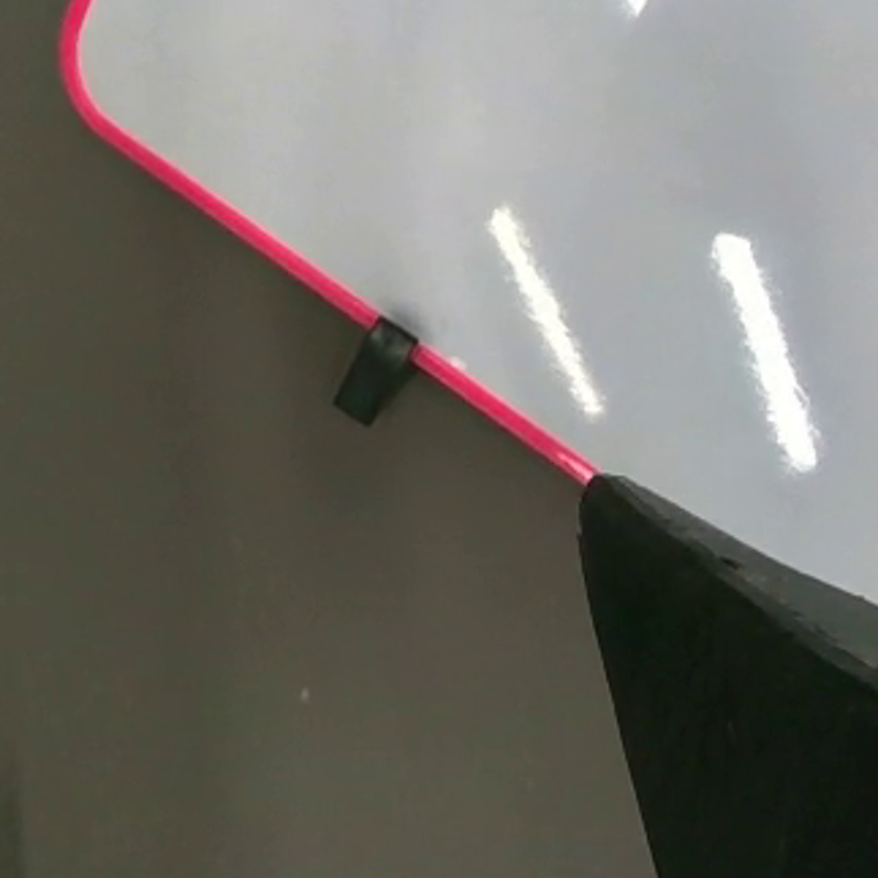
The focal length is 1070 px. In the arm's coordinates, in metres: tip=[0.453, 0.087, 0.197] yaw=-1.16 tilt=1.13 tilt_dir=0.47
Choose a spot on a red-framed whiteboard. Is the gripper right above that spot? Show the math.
Red-framed whiteboard: pixel (642, 50)
Going straight down, the gripper lands at: (334, 568)
Offset right in the image ~ 0.078 m
Offset up in the image ~ 0.113 m
Image right, in the arm's axes = (cos(yaw), sin(yaw)) = (cos(-1.16), sin(-1.16)) = (0.399, -0.917)
Image up, in the arm's axes = (-sin(yaw), cos(yaw)) = (0.917, 0.399)
Move = offset right * image right + offset up * image up = 0.078 * (0.399, -0.917) + 0.113 * (0.917, 0.399) = (0.135, -0.026) m
New position = tip + move = (0.453, 0.087) + (0.135, -0.026) = (0.588, 0.061) m
Length of the move = sqrt(0.135**2 + (-0.026)**2) = 0.137 m
Lined up (within 0.02 m)? 0.137 >= 0.02, so no
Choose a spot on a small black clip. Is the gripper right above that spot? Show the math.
Small black clip: pixel (373, 365)
Going straight down, the gripper lands at: (334, 568)
Offset right in the image ~ 0.013 m
Offset up in the image ~ 0.053 m
Image right, in the arm's axes = (cos(yaw), sin(yaw)) = (cos(-1.16), sin(-1.16)) = (0.399, -0.917)
Image up, in the arm's axes = (-sin(yaw), cos(yaw)) = (0.917, 0.399)
Move = offset right * image right + offset up * image up = 0.013 * (0.399, -0.917) + 0.053 * (0.917, 0.399) = (0.054, 0.009) m
New position = tip + move = (0.453, 0.087) + (0.054, 0.009) = (0.507, 0.096) m
Length of the move = sqrt(0.054**2 + 0.009**2) = 0.055 m
Lined up (within 0.02 m)? 0.055 >= 0.02, so no
